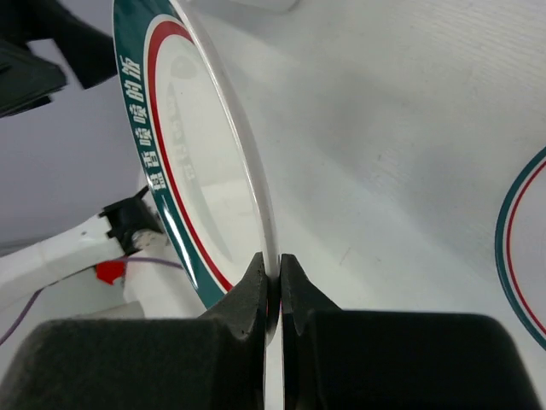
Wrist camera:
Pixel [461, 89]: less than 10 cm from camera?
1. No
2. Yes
1
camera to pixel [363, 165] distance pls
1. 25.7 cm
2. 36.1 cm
2
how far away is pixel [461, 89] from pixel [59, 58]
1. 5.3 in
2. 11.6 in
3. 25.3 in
3
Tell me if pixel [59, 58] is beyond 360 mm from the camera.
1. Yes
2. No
1
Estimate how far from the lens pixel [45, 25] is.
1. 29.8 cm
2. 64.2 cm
1
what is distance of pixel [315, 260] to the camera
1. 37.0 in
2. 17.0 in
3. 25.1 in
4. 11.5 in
2
